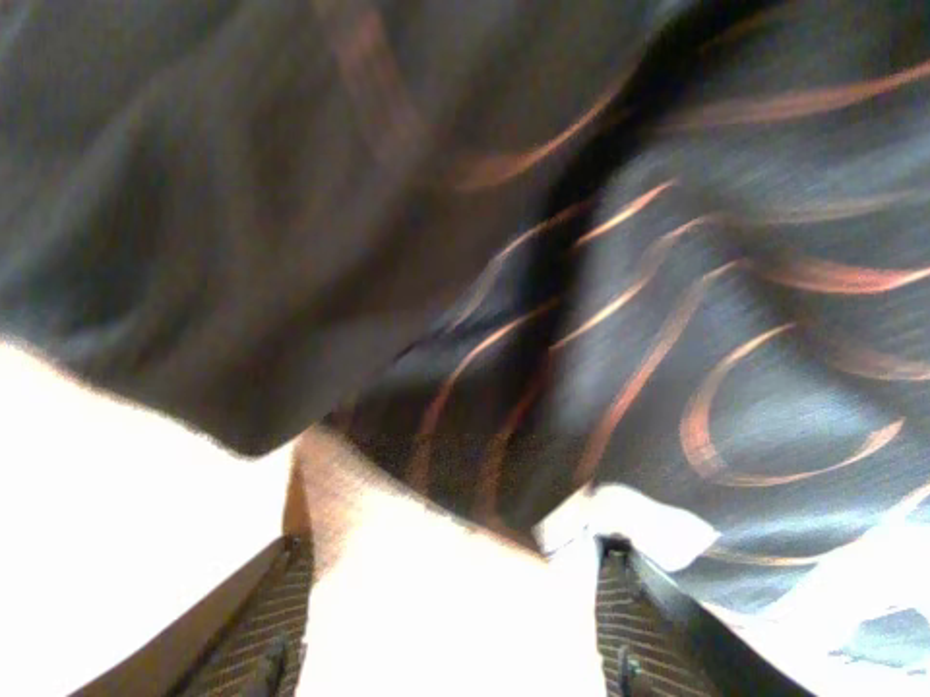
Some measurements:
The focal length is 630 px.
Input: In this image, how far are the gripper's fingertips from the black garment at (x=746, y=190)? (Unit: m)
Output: roughly 0.067 m
